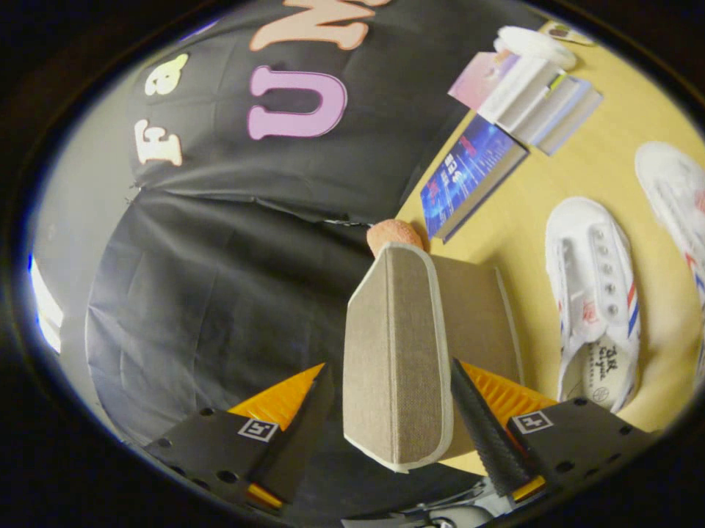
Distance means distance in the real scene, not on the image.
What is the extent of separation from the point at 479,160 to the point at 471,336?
0.32 meters

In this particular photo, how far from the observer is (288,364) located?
0.68 meters

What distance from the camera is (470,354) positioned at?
20.4 centimetres

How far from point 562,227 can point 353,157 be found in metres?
0.73

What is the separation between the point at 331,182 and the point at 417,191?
1.085ft

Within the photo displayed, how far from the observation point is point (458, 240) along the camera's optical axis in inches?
16.50

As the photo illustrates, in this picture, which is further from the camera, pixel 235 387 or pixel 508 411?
pixel 235 387

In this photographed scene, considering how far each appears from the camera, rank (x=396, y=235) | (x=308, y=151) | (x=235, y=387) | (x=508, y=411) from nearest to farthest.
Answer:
1. (x=508, y=411)
2. (x=396, y=235)
3. (x=235, y=387)
4. (x=308, y=151)

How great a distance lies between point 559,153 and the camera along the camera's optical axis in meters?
0.19

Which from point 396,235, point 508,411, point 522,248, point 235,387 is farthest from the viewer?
point 235,387

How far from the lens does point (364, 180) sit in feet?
2.70

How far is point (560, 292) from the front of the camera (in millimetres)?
136

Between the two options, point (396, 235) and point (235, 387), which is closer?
point (396, 235)

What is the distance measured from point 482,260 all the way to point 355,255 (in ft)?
2.03

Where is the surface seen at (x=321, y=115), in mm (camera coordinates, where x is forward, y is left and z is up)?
(612, 121, 528)

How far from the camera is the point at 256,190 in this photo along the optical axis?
2.941ft

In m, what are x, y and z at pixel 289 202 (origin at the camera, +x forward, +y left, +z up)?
(0.937, 0.263, 0.288)

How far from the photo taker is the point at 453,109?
534 millimetres

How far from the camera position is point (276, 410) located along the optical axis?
3.40 inches

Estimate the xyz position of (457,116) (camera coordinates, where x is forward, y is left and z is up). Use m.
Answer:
(0.552, -0.293, 0.529)

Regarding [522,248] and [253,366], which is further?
[253,366]

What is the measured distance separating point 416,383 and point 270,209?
945mm
